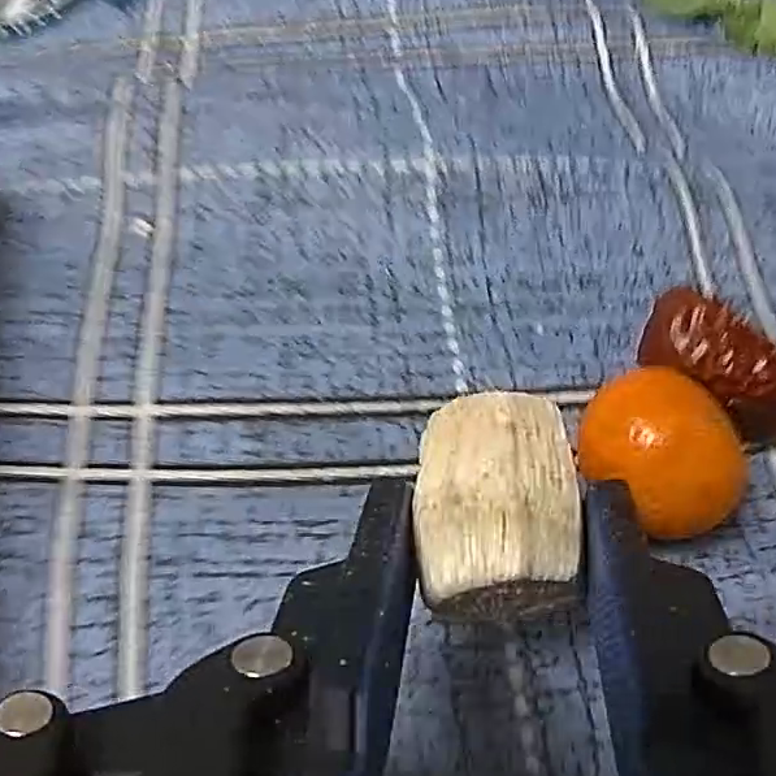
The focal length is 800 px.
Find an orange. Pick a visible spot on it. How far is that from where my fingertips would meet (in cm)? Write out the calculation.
Where the fingertips would meet: pixel (498, 502), depth ≈ 13.1 cm
Orange: pixel (651, 430), depth ≈ 14.3 cm
Forward = object depth − fingertip depth = 14.3 − 13.1 = 1.2 cm
Right of the fingertips ≈ 2.8 cm
Down from the fingertips ≈ -1.0 cm
Straight-line distance = √(forward² + right² + down²) = √(1.2² + 2.8² + (-1.0)²) = 3.2 cm
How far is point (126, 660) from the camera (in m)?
0.12
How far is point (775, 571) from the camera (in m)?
0.16
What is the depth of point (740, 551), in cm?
15.8
